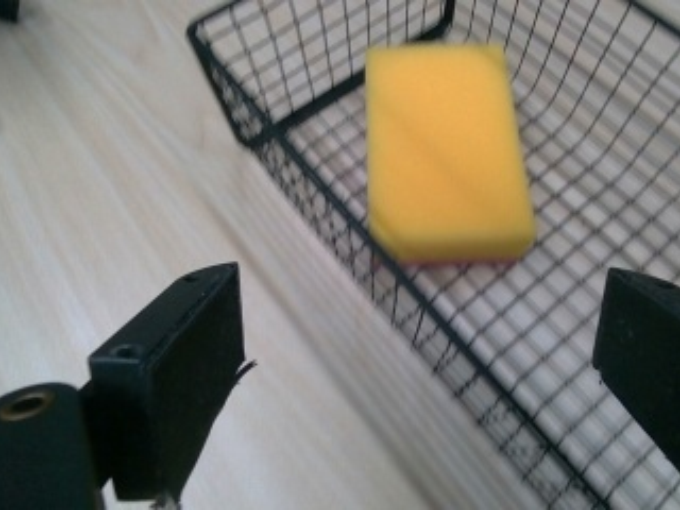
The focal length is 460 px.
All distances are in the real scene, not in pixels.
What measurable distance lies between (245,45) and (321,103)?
6.7cm

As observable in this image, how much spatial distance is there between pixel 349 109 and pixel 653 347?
0.208m

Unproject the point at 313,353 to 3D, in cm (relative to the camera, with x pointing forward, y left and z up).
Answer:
(20.3, 1.1, -4.3)

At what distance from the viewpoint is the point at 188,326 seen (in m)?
0.074

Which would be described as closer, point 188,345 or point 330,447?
point 188,345

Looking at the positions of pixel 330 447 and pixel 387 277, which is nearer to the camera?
pixel 330 447

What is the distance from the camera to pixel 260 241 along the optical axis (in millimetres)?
228

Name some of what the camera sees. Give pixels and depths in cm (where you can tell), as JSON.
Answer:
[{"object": "yellow sponge", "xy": [445, 149], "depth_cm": 20.1}, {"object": "wire basket", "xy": [668, 181]}]

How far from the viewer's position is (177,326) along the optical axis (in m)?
0.072

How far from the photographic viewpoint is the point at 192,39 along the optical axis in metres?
0.178

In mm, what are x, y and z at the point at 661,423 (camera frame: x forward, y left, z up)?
(74, -55, -29)

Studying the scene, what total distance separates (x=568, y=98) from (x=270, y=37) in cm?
17.6

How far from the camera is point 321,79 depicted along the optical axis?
0.264m

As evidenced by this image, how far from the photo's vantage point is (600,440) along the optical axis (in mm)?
176

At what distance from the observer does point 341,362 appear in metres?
0.201

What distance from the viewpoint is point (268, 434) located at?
192mm

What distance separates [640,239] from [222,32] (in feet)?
0.845

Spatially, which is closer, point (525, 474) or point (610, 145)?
point (525, 474)
